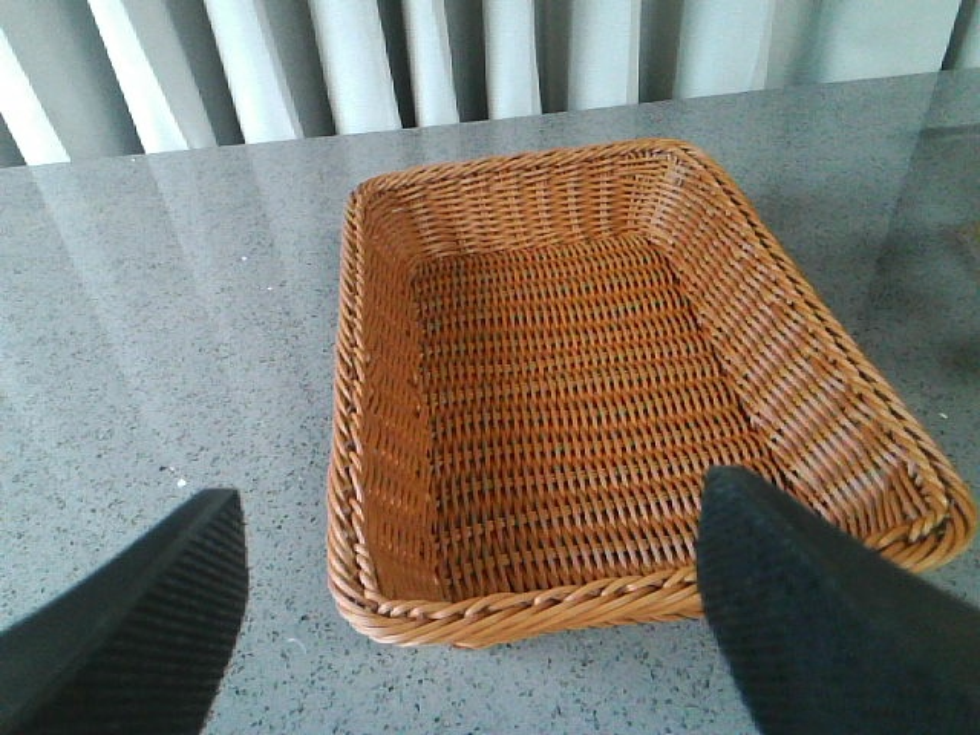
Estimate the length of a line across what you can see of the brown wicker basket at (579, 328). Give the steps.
Real span ~ 24.1 cm
Edges: (334, 423), (858, 349)
Span in pixels = sqrt((858 - 334)**2 + (423 - 349)**2) = 529 px
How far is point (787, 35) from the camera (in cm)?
70.4
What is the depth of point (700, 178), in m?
0.48
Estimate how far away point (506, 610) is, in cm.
25.6
